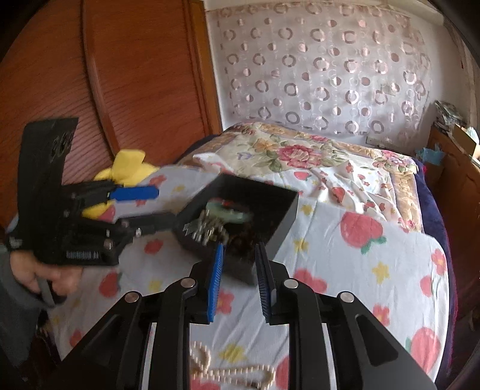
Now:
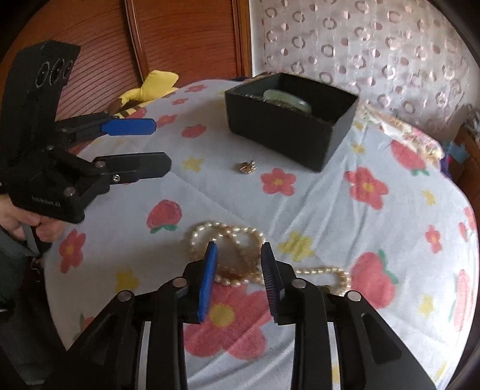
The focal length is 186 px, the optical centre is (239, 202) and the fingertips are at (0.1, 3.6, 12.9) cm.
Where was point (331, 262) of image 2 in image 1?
[259, 363]
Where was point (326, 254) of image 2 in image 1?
[255, 358]
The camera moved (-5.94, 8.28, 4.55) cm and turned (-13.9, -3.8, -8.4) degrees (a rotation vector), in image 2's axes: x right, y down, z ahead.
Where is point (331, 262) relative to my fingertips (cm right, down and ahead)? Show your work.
In image 1: (259, 363)
Lens distortion: too large to triangulate
Depth by eye ≈ 12.0 cm
Right of the camera ≈ 6.8 cm
Down from the camera ≈ 4.4 cm
From the fingertips = (right, down, depth) − fingertips = (6.8, 4.4, 12.0) − (0.1, 3.6, 12.9) = (6.7, 0.8, -0.9) cm
Would closing now pinch that exact spot? no
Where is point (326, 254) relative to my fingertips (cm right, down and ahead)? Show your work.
In image 1: (255, 358)
Lens distortion: too large to triangulate
Depth by eye ≈ 12.5 cm
Right of the camera ≈ 6.6 cm
Down from the camera ≈ 4.0 cm
From the fingertips = (right, down, depth) − fingertips = (6.6, 4.0, 12.5) − (0.1, 3.6, 12.9) = (6.5, 0.4, -0.4) cm
Would closing now pinch that exact spot? no
